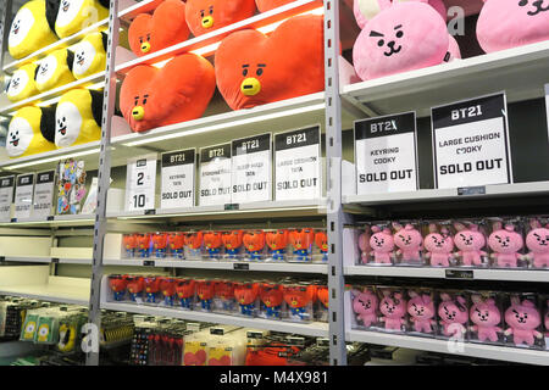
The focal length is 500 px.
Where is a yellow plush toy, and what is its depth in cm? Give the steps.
Location: (78, 117)
Opposite edges: (65, 146), (90, 90)
Apparent size = √((90 − 65)² + (146 − 90)²) = 61 px
Actual size ≈ 32.4 cm
Distance from the camera = focal length × actual size / apparent size = 500 × 32.4 / 61 = 265.6 cm
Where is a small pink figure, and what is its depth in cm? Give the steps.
Location: (522, 322)
Opposite edges: (516, 296), (528, 345)
Apparent size = √((528 − 516)² + (345 − 296)²) = 50 px
Actual size ≈ 14.5 cm
Distance from the camera = focal length × actual size / apparent size = 500 × 14.5 / 50 = 145.0 cm
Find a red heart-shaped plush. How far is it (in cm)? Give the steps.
Location: (272, 63)
Opposite edges: (217, 83), (322, 44)
Apparent size = √((322 − 217)² + (83 − 44)²) = 112 px
Actual size ≈ 42.5 cm
Distance from the camera = focal length × actual size / apparent size = 500 × 42.5 / 112 = 189.7 cm
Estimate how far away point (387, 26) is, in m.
1.66
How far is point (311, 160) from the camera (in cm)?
181.0
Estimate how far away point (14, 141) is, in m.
2.90
